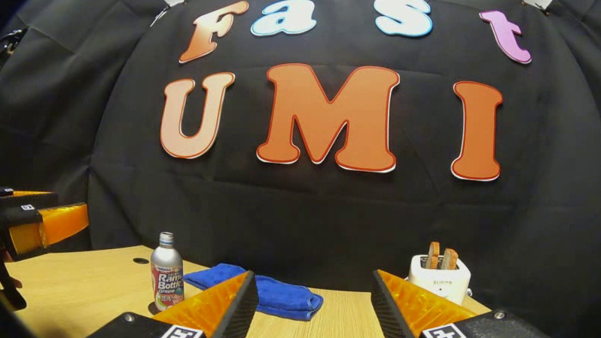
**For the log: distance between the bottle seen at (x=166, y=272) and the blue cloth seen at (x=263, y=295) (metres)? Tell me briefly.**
~0.245 meters

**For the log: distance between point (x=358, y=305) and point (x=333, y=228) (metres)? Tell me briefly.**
~0.237 meters

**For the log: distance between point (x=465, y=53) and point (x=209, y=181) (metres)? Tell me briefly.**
~0.852 meters

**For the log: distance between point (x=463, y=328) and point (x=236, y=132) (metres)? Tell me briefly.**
~0.655 meters

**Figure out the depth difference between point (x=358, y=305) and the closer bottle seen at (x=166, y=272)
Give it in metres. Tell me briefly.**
Looks like 0.159 meters.

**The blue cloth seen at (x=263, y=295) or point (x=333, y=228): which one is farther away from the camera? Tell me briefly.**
The farther one is point (x=333, y=228).

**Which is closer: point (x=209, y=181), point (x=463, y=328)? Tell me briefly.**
Point (x=463, y=328), it seems.

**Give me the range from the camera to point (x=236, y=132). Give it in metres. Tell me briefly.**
It's roughly 0.639 meters from the lens.

